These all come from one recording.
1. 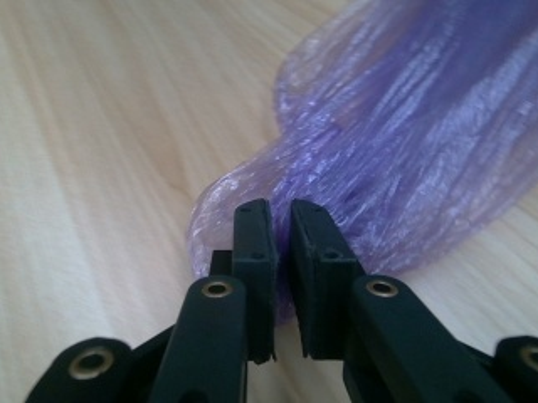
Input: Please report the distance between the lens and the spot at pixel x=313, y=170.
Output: Looks like 0.11 metres.
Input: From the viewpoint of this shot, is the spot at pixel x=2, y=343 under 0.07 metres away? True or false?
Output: False
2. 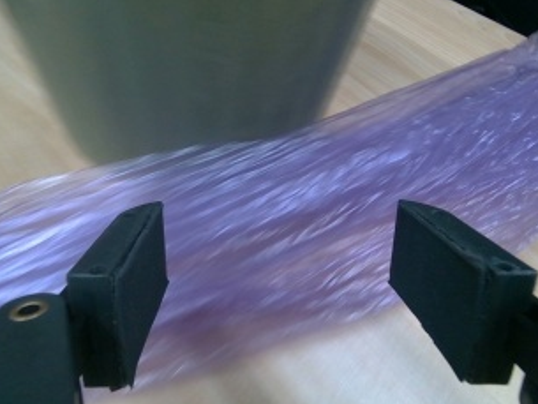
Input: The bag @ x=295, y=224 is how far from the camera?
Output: Estimated at 0.19 metres.
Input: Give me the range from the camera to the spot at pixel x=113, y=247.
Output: Around 0.07 metres.
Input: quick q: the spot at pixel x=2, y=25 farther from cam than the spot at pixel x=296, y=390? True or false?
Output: True
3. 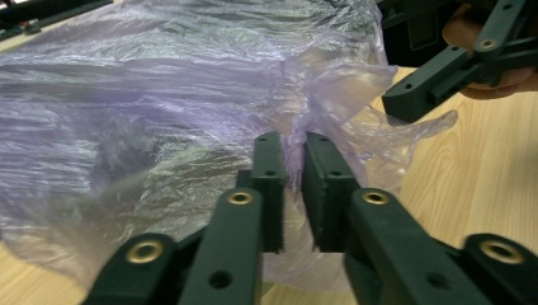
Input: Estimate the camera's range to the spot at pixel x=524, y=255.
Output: Roughly 0.06 metres.
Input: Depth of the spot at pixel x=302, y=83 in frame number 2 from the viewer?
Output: Its depth is about 0.16 metres.
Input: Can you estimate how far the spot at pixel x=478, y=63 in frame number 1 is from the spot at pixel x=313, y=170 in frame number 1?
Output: Straight line: 0.09 metres.
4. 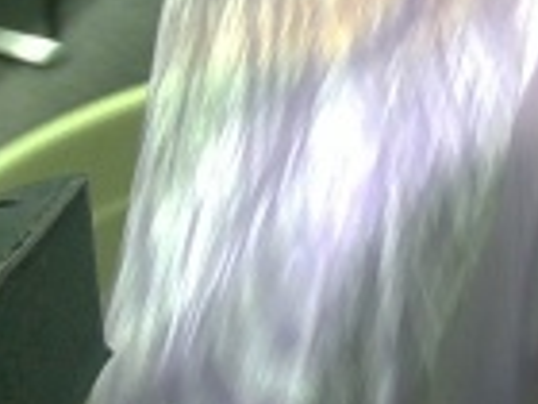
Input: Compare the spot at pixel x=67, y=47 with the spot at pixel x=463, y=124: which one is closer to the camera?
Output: The spot at pixel x=463, y=124 is closer to the camera.
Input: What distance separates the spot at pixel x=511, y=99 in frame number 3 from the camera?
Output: 0.40 metres or so.
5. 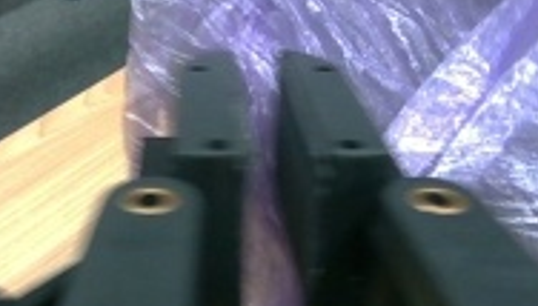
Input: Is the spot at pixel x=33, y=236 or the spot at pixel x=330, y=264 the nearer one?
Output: It's the spot at pixel x=330, y=264.
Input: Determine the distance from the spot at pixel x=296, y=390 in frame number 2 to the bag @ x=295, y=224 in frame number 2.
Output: That's roughly 0.08 metres.
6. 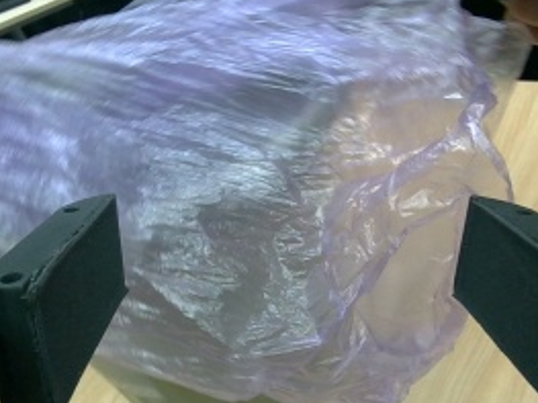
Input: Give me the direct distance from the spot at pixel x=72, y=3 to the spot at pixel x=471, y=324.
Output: Straight line: 1.77 metres.
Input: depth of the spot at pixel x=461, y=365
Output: The depth is 0.29 metres.
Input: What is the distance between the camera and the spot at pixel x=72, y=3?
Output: 1.62 metres, roughly.
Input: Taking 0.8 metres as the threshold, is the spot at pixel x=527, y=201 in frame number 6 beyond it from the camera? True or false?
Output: False
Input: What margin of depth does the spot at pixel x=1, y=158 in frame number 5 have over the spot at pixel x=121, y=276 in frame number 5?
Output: 0.33 metres, approximately.
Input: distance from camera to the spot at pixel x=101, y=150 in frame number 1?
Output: 0.14 metres.
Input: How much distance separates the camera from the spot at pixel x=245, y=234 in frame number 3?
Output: Somewhere near 0.06 metres.
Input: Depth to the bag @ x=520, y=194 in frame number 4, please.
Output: Around 0.12 metres.
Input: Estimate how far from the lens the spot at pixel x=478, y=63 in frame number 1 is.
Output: Estimated at 0.15 metres.
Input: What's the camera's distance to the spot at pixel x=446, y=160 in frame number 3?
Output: It's 0.34 metres away.
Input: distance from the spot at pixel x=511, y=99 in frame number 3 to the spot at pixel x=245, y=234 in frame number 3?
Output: Roughly 0.51 metres.
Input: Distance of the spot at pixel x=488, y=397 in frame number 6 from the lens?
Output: 0.27 metres from the camera.
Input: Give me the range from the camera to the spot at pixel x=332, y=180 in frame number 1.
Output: The spot at pixel x=332, y=180 in frame number 1 sits about 0.11 metres away.
